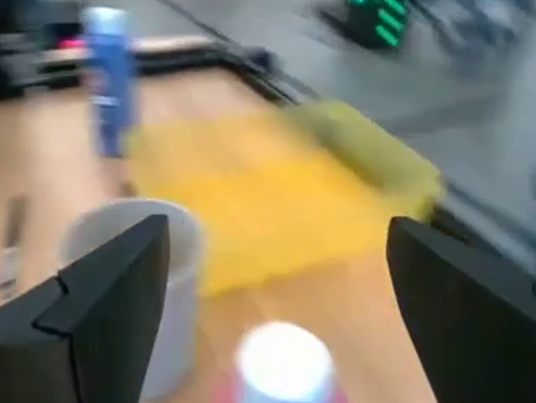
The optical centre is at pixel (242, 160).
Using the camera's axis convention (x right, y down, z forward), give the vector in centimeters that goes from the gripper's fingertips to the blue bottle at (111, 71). (-14.6, -10.6, 40.0)
